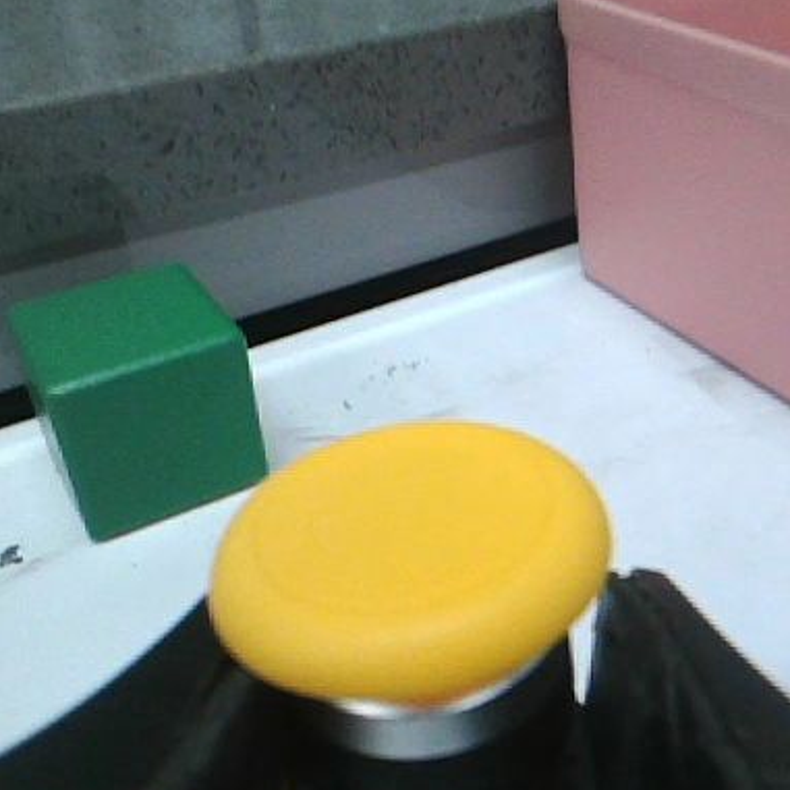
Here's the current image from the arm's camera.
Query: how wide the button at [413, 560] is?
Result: ~4 centimeters
